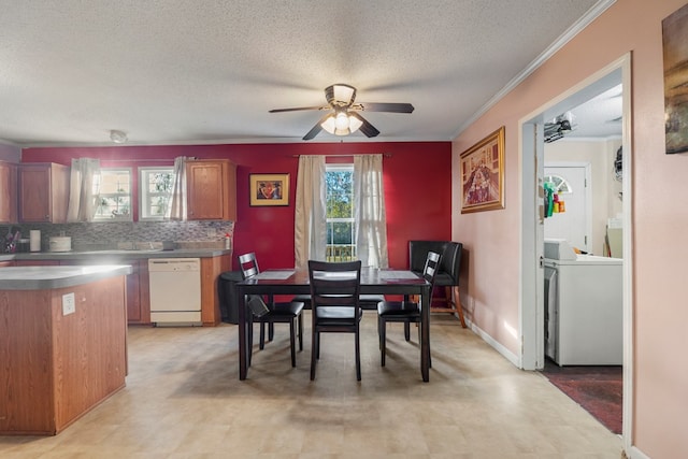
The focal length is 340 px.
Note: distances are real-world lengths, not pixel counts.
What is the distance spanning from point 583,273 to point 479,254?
3.52ft

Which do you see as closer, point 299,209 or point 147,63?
point 147,63

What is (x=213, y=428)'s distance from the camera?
79.2 inches

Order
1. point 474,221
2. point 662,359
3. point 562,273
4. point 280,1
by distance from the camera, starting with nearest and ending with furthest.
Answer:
point 662,359, point 280,1, point 562,273, point 474,221

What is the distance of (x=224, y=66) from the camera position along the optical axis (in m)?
2.60

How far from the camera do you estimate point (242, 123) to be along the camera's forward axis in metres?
4.03

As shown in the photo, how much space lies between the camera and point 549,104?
2.41m

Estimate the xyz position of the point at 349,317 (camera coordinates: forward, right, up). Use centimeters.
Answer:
(268, 5, -70)

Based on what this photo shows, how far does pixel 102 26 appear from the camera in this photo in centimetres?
206

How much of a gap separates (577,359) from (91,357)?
12.1 ft

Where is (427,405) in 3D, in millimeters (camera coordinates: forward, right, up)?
(2246, 552, -1167)

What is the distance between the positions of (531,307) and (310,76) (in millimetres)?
2637

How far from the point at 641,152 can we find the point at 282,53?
86.9 inches

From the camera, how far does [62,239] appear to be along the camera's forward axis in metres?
4.65

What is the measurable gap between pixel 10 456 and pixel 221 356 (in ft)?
5.02

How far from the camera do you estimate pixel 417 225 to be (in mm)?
4809

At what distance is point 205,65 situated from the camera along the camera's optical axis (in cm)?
258

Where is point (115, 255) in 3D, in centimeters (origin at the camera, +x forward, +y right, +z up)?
(420, -283, -32)

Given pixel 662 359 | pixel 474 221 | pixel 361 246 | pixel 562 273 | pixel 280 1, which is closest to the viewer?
pixel 662 359

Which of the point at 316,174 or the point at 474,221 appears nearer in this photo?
the point at 474,221

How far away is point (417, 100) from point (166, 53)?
7.19ft

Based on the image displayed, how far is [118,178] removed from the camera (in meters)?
4.93
